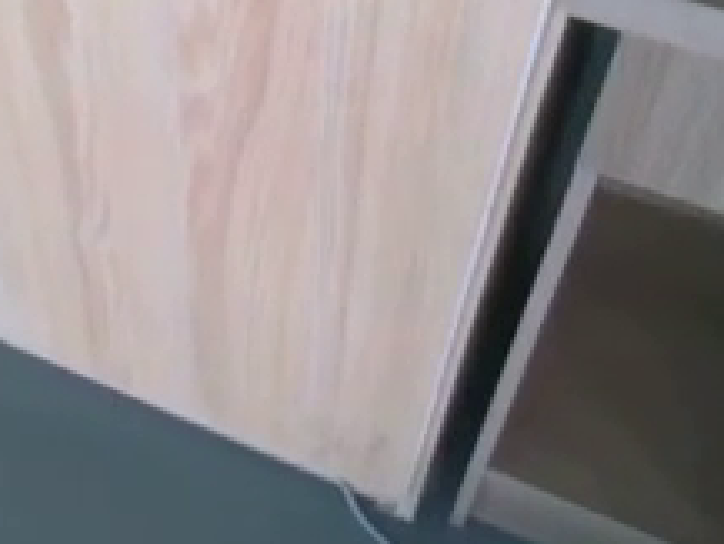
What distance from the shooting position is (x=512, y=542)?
3.412 feet

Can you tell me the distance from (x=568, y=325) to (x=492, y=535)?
0.211 meters

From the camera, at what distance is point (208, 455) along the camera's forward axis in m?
1.065

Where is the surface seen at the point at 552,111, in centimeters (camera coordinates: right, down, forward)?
(9.9, -8.6, 60.3)

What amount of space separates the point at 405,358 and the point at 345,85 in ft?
0.819

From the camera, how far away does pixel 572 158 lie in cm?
65.8

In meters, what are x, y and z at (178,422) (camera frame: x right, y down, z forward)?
(-0.192, 0.155, 1.085)

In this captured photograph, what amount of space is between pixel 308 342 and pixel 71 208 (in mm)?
204

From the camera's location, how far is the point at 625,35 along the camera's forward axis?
533 millimetres

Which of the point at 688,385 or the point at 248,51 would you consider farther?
the point at 688,385

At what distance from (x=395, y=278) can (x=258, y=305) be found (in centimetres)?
12.9

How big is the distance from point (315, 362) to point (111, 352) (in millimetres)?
217

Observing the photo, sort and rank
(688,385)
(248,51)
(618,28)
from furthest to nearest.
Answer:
1. (688,385)
2. (248,51)
3. (618,28)

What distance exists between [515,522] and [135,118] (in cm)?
53.7

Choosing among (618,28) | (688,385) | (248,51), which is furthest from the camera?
(688,385)

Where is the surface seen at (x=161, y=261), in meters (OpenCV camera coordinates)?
(-0.153, -0.007, 0.796)

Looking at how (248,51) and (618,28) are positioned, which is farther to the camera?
(248,51)

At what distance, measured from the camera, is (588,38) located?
573 millimetres

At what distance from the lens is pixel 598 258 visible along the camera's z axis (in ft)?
3.584

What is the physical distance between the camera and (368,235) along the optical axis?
2.260 ft

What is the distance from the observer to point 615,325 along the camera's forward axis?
1.048 meters

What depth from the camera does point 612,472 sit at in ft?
3.125
